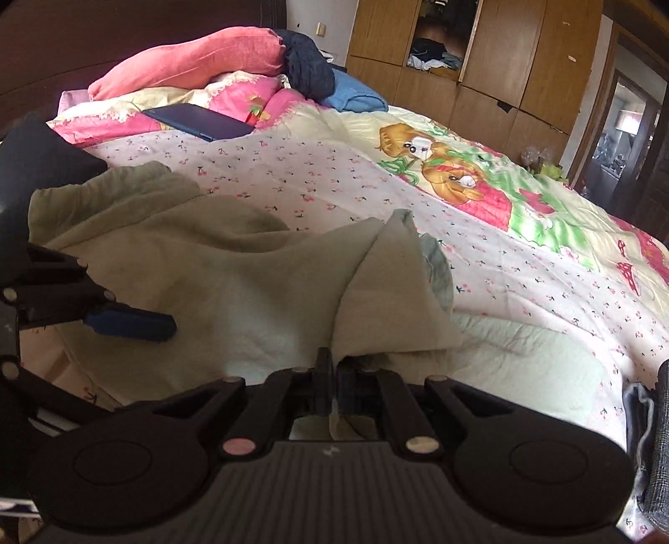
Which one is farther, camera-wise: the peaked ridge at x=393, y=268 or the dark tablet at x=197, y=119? the dark tablet
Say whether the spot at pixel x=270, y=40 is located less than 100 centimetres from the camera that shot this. yes
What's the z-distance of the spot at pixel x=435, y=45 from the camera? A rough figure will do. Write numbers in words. one hundred seventy-nine centimetres
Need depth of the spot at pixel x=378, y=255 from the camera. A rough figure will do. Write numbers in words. seventeen centimetres
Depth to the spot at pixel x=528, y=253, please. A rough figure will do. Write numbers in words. thirty-seven centimetres
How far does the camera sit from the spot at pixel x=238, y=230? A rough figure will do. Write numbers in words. twenty-four centimetres
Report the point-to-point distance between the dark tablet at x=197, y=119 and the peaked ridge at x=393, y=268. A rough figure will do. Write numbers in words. fifty-nine centimetres
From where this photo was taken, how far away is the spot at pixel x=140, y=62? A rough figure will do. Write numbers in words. forty-six centimetres
